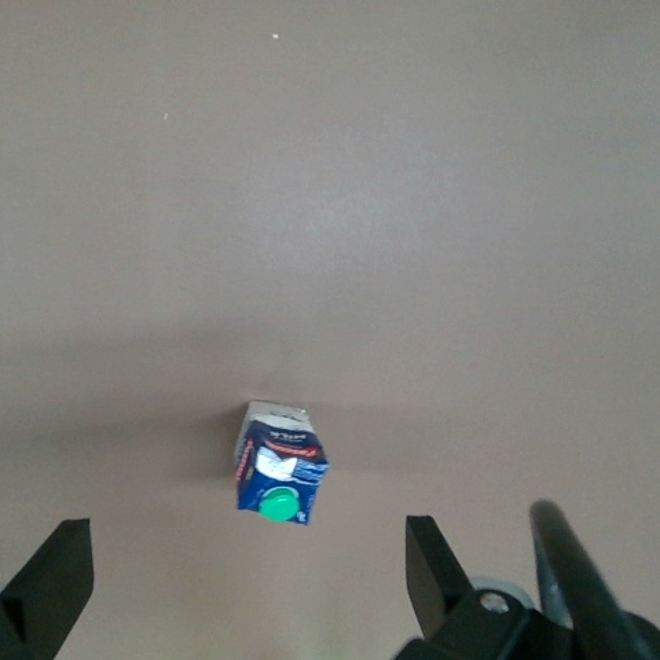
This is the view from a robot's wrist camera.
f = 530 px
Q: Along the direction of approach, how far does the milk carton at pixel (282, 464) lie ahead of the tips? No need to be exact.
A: 28 cm
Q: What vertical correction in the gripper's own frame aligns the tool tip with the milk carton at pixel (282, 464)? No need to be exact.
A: down by 8 cm
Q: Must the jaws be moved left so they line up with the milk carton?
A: no
